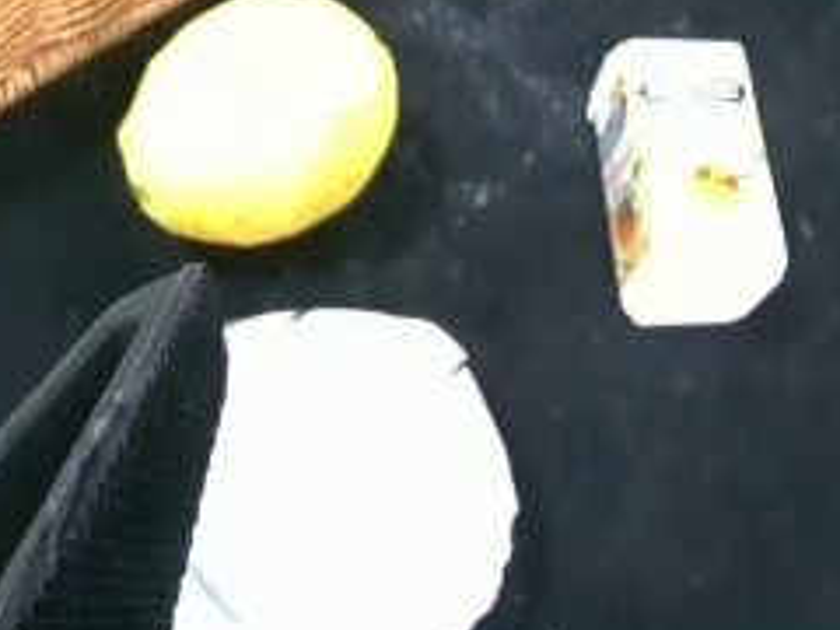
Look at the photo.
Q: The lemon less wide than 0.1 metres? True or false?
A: True.
